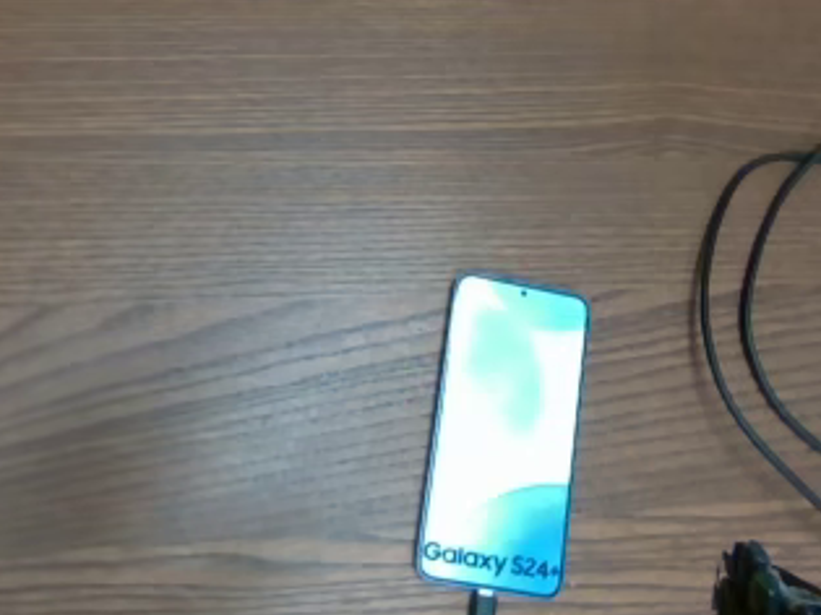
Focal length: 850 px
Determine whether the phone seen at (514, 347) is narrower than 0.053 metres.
No.

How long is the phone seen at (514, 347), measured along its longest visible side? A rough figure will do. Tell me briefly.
The longest side of the phone seen at (514, 347) is approximately 0.16 metres.

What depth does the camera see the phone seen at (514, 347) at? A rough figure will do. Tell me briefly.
From the lens, the phone seen at (514, 347) is about 0.45 metres away.

